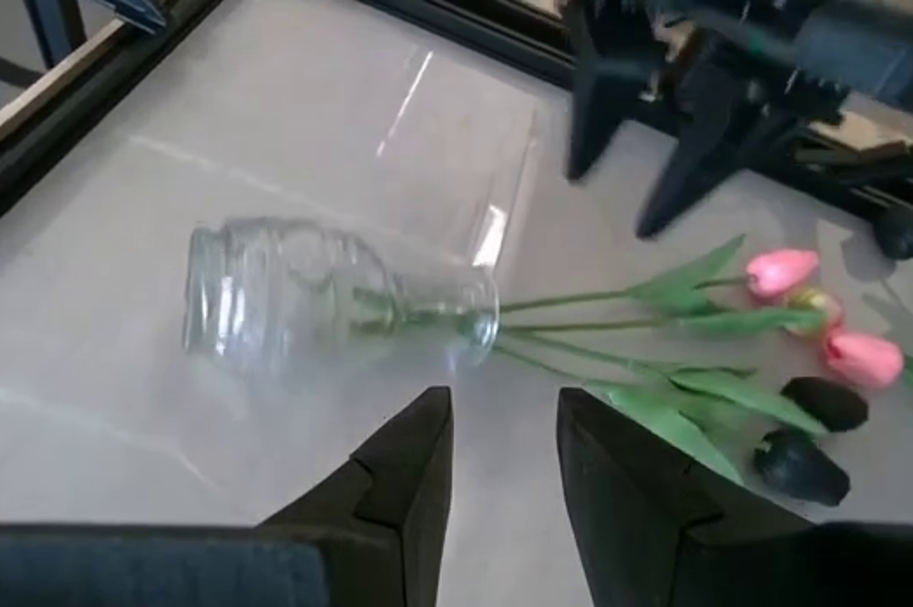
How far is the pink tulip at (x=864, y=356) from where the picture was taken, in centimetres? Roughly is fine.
37 centimetres
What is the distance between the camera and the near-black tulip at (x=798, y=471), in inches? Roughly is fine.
12 inches
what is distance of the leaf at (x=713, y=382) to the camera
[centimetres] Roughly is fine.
33 centimetres
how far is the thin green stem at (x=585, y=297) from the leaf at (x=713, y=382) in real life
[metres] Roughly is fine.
0.09 metres
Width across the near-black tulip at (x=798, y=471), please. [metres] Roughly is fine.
0.03 metres
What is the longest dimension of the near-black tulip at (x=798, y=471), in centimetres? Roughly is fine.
5 centimetres
